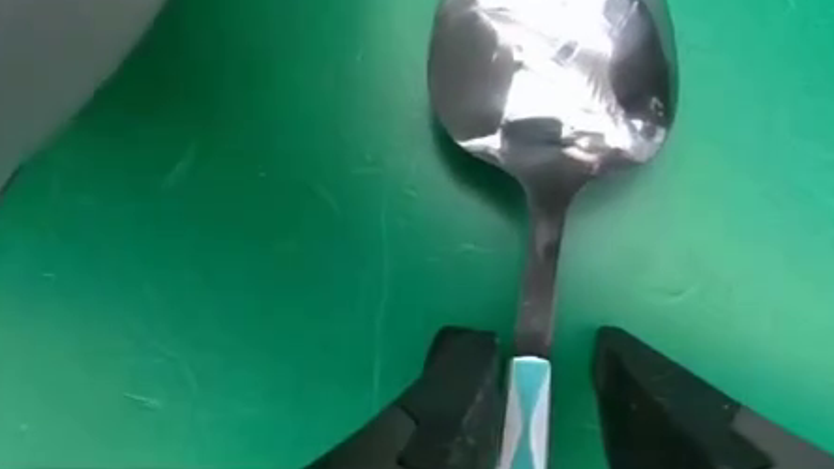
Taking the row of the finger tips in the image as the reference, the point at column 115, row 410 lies below it.
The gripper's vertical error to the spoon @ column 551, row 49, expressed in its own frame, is 52 millimeters up.
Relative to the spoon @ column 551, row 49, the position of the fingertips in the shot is lower.
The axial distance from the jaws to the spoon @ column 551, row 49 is 5 millimeters.
